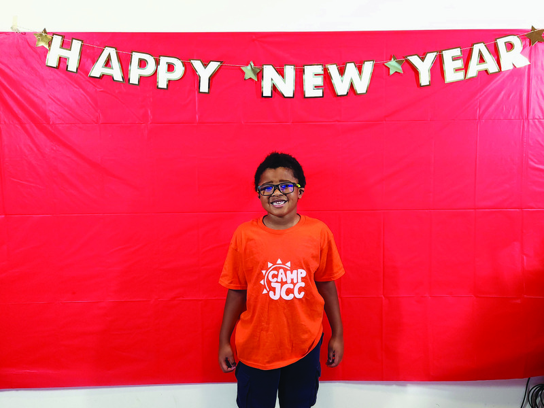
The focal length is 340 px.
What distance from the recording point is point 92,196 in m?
1.49

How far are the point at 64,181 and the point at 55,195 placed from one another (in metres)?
0.08

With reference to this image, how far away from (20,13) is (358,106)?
150 centimetres

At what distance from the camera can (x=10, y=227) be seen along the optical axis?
148 centimetres

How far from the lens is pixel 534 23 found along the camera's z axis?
1.48 metres

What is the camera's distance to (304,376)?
125cm

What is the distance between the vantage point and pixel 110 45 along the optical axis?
4.72 ft

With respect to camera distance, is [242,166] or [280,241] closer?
[280,241]

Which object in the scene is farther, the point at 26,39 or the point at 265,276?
the point at 26,39

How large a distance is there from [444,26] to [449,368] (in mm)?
1547

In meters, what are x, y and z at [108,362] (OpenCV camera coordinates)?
(-0.75, 0.73, 1.56)

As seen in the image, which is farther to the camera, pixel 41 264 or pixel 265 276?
pixel 41 264

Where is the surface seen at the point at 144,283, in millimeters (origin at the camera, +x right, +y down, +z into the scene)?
(-573, 359, 1530)

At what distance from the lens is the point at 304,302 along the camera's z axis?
119 centimetres

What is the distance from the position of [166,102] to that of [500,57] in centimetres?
144

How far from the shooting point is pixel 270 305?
1.17 m

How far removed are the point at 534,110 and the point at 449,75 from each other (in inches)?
16.2

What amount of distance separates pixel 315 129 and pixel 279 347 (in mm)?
888

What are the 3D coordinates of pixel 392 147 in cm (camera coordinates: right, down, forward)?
(53, -25, 149)

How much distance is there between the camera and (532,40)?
1.44m

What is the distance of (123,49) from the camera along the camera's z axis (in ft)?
4.72
